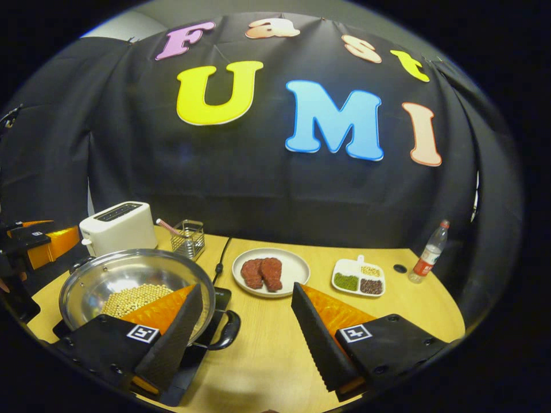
What's the depth to pixel [311, 254] (m)? Digits only. -> 0.593
Can you measure pixel [206, 159] to pixel [311, 254] (m)? Digits only. -> 0.529
Which is the far one, pixel [121, 261] or pixel [327, 195]? -> pixel [327, 195]
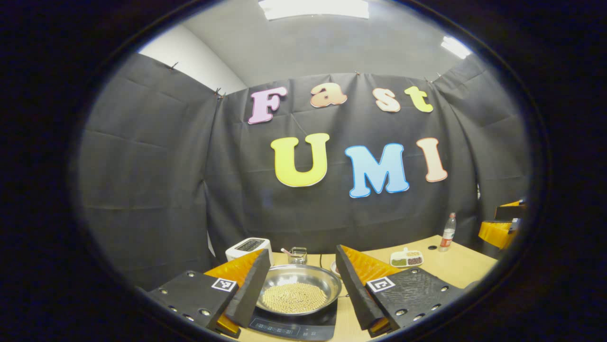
What's the depth to pixel [228, 205] (m)? Digits only. -> 0.912
Can you measure pixel [175, 151] to pixel [396, 76] (m)? Digits only. -> 1.832
Which is the far one, pixel [351, 158] or pixel [283, 93]? -> pixel [283, 93]
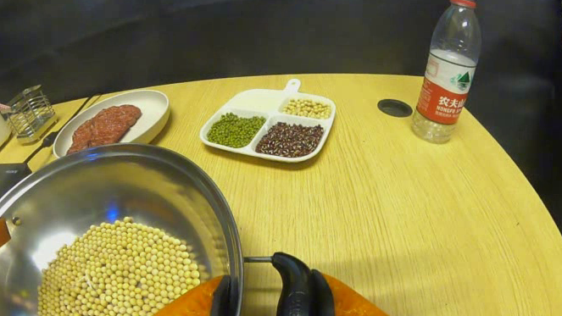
What's the depth to pixel [434, 103] (m)? Digits only. -> 0.299
Can you measure pixel [364, 264] to pixel [52, 136] (m)? Digits only. -> 0.526
Which is the far one, pixel [395, 273] or pixel [52, 136]? -> pixel [52, 136]
